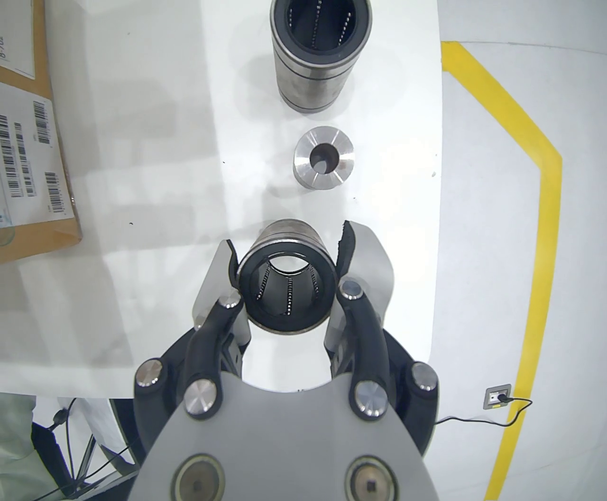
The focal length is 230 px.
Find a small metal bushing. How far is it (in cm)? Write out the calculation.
Pixel: (323, 160)
Opposite edges: (323, 125), (323, 189)
Apparent size = 189 - 125 = 64 px
Physical size ≈ 3.8 cm
Depth = focal length × physical size / apparent size = 230 × 3.8 / 64 = 13.7 cm
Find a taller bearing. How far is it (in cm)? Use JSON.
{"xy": [319, 52], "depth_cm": 11.0}
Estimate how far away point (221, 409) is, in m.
0.06
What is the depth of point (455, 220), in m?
0.78
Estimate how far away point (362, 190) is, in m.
0.19
